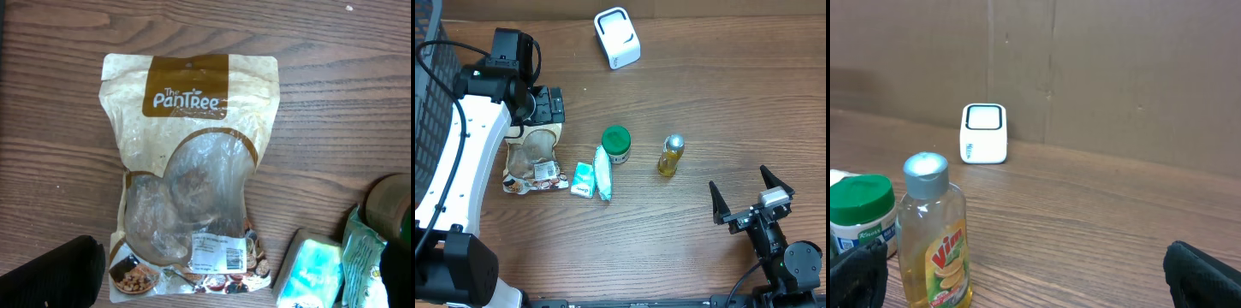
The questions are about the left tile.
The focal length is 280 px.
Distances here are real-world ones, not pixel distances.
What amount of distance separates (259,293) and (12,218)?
0.256m

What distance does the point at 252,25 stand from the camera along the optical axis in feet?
0.818

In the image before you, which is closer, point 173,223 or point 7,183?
point 173,223

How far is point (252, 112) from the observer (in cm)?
23.2

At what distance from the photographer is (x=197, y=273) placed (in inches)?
10.05

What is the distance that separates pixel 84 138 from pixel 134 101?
76 millimetres

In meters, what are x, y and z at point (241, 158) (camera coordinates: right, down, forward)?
(0.031, 0.004, 0.235)

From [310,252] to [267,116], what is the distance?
0.129 m

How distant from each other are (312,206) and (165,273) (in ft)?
0.502

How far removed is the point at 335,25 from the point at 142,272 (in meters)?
0.282

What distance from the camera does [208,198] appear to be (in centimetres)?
23.7

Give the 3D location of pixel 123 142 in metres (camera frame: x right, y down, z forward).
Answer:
(-0.066, -0.009, 0.234)

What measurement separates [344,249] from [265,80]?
0.556 feet

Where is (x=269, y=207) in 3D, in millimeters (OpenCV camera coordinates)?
(63, 52, 268)

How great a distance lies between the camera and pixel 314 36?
0.245 m

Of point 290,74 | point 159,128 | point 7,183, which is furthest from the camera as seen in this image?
point 7,183

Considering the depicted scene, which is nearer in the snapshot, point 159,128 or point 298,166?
point 159,128

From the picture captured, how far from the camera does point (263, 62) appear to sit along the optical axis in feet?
0.811

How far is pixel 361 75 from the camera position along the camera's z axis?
0.245 metres

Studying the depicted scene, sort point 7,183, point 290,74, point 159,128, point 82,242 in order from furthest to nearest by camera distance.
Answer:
point 7,183 > point 290,74 > point 159,128 > point 82,242

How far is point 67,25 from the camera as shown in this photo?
26.4 cm

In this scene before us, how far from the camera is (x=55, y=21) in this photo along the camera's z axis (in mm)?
265

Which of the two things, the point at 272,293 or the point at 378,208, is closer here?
the point at 378,208
